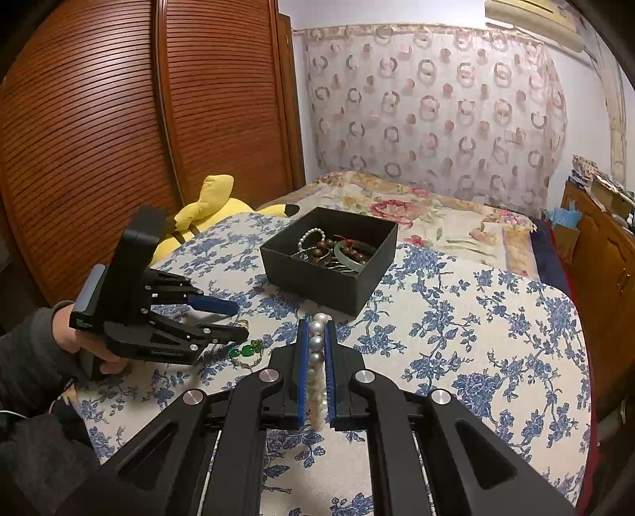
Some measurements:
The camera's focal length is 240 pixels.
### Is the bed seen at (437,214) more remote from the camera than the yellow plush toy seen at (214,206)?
Yes.

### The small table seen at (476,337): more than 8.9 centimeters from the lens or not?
Yes.

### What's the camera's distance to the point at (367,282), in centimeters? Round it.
Roughly 25 centimeters.

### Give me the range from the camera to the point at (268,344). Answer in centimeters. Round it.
Roughly 24 centimeters.

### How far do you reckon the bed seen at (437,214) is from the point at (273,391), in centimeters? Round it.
Roughly 121 centimeters.

